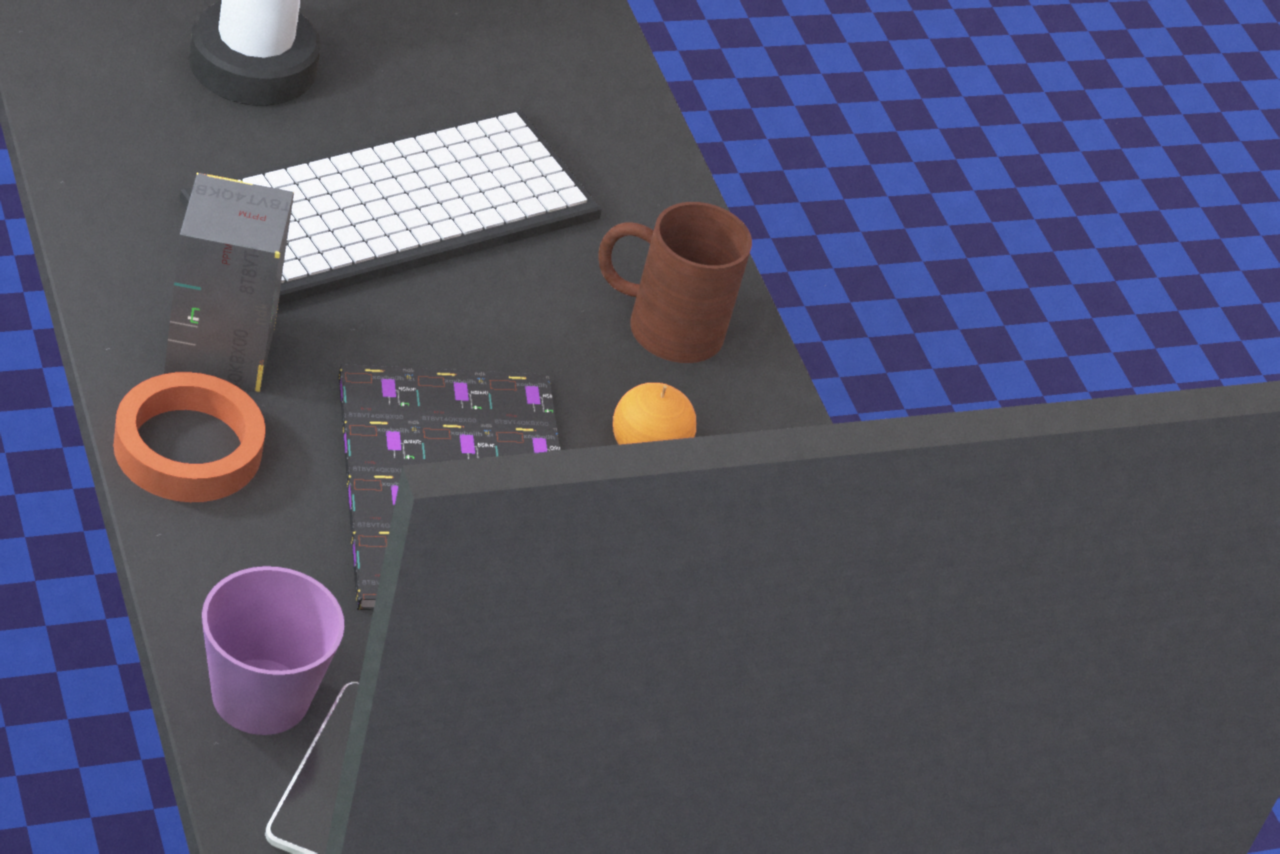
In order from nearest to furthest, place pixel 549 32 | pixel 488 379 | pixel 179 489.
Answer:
pixel 179 489, pixel 488 379, pixel 549 32

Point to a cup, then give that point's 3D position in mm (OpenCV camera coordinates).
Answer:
(271, 639), at (-241, 139, 1933)

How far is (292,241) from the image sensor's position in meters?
2.219

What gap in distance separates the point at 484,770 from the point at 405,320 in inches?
31.84

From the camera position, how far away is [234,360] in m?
2.100

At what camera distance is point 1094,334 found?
3.482m

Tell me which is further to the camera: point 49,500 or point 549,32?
point 49,500

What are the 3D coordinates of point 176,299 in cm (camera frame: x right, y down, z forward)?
(-32.3, -8.9, 206.3)

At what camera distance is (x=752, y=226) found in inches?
137.78

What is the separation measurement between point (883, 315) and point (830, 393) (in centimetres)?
16.0

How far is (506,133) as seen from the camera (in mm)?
2353

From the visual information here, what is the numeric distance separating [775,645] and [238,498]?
69.9 centimetres

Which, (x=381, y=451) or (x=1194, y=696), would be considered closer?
(x=1194, y=696)

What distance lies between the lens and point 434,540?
1.300 meters

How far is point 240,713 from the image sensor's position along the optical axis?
188.6 cm

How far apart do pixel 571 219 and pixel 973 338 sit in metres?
1.213

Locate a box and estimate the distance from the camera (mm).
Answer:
(228,280), 2048 mm

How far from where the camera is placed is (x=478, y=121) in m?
2.361

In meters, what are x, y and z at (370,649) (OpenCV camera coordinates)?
(-0.124, 0.103, 1.366)
